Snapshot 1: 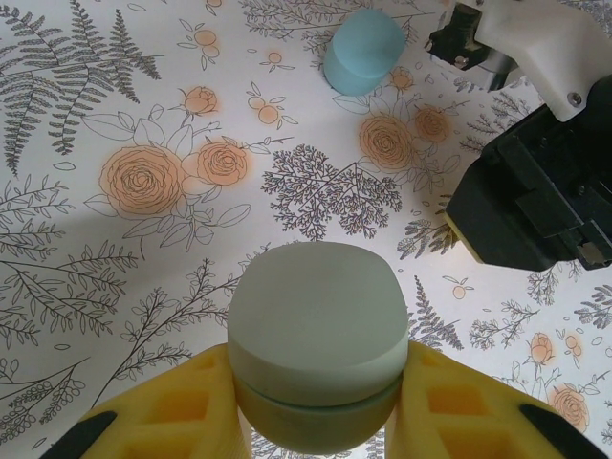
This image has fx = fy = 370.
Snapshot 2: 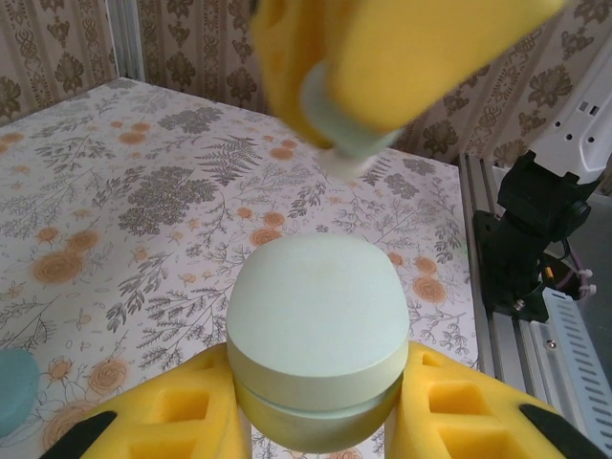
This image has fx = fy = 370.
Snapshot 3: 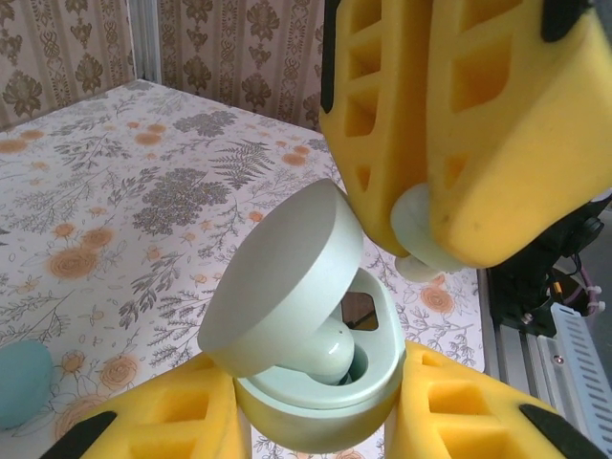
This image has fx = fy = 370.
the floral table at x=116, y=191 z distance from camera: 48.2 cm.
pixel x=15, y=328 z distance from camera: 31.7 cm.
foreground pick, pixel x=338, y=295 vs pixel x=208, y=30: Pixel x=338, y=295.
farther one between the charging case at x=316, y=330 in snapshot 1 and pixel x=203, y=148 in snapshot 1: Pixel x=203, y=148 in snapshot 1.
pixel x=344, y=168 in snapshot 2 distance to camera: 8.2 cm.
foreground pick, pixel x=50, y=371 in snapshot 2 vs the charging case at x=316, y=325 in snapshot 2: The charging case at x=316, y=325 in snapshot 2.
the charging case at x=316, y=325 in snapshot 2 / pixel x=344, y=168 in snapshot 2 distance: 3.4 cm.
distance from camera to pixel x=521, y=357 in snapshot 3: 39.5 cm.
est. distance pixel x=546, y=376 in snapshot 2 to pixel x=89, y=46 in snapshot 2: 90.0 cm.
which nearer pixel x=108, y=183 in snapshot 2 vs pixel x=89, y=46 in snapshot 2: Pixel x=108, y=183 in snapshot 2.
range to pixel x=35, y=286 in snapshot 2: 35.3 cm.
